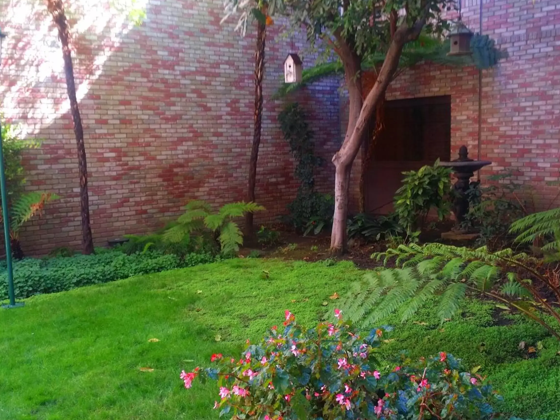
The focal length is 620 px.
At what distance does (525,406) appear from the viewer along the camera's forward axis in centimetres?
367

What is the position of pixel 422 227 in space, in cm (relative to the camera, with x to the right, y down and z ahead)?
(222, 28, 983)

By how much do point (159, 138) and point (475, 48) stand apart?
5657 millimetres

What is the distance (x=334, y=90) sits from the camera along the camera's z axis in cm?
1374

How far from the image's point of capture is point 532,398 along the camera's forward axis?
379 centimetres

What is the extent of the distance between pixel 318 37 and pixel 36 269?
5.18 meters

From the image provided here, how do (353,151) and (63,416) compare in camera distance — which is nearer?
(63,416)

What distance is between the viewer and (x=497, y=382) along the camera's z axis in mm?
4078

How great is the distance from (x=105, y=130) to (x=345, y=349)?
8.13 meters

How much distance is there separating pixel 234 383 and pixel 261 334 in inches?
100

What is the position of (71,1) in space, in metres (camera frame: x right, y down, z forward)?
(-3.23, -3.24, 9.57)

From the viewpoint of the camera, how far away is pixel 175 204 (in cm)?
1115

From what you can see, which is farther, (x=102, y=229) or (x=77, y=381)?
(x=102, y=229)

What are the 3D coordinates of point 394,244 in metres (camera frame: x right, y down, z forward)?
(1.60, 0.48, 8.82)

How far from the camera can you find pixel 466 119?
37.4 ft

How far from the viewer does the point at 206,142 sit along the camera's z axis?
11.6 metres

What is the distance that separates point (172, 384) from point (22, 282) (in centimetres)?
390

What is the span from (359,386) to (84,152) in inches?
304

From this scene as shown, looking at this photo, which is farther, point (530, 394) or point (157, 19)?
point (157, 19)

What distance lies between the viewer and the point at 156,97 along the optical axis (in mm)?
10769

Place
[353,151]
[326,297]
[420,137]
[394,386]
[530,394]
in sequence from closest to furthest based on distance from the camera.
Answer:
[394,386]
[530,394]
[326,297]
[353,151]
[420,137]

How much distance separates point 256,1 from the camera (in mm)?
8066

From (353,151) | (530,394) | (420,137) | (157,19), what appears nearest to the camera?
(530,394)
